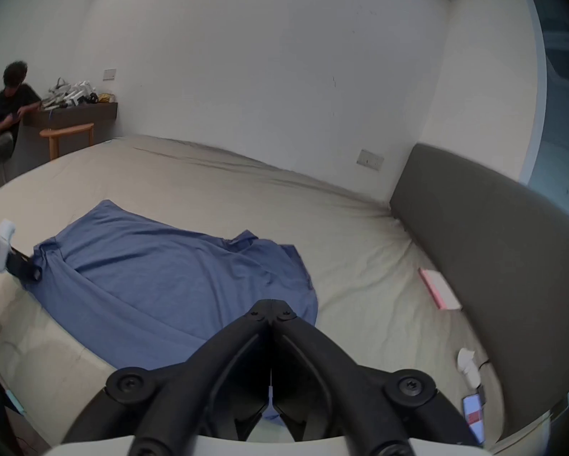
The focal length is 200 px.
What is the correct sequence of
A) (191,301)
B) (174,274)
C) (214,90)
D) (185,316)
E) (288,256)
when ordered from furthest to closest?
(214,90) → (288,256) → (174,274) → (191,301) → (185,316)

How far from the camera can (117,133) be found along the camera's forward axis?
1.21 meters

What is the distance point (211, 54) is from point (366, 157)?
1.24 m

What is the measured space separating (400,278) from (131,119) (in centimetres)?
199.0

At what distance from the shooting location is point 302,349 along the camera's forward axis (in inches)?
2.69

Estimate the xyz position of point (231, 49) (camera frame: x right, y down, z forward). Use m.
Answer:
(-0.319, -1.123, 0.919)

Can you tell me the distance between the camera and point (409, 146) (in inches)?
45.02

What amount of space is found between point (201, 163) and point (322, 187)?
70.4cm

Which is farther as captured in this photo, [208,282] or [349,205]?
[349,205]

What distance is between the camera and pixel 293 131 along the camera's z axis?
1.19 meters

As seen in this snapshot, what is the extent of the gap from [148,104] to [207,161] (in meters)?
0.80

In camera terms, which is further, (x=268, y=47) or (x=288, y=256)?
(x=268, y=47)

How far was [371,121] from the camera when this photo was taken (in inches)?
43.66

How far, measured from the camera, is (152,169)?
780mm

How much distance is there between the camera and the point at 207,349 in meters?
0.07

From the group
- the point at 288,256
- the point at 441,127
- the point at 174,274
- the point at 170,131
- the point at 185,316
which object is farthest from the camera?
the point at 170,131

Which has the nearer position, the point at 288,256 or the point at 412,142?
the point at 288,256

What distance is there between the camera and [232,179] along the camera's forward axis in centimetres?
91.9

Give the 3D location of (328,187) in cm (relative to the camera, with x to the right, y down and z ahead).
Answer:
(27.7, -25.4, 124.5)

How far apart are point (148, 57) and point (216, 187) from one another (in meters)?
1.29

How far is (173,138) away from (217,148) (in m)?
0.37

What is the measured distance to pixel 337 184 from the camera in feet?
4.40

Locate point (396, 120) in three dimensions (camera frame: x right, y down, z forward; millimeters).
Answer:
(743, -684, 1081)
